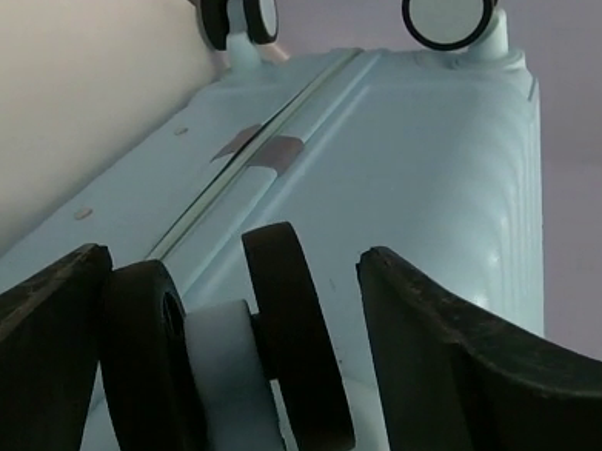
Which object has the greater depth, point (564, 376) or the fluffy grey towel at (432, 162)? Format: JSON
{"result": null}
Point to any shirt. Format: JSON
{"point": null}
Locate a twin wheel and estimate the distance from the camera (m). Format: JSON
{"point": [156, 377], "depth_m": 0.123}
